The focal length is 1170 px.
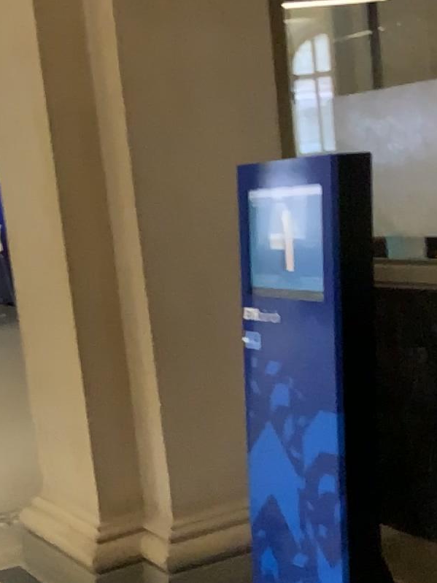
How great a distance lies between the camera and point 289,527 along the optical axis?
3.24 m

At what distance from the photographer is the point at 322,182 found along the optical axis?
10.3 feet

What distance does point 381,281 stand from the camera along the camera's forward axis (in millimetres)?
4248

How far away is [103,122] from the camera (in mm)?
3653

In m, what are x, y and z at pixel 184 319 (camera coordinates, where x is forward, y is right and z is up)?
(3.77, -0.11, -0.09)

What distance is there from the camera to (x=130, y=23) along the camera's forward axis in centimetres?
361

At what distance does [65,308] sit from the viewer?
3.78m

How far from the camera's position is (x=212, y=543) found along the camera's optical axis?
12.6ft

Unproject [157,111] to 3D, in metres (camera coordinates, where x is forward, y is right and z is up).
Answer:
(3.68, -0.19, 0.55)

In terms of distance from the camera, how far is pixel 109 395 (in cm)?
380

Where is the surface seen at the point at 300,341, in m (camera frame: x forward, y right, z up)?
(3.18, 0.22, -0.13)

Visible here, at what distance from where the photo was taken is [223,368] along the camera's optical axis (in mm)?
3826
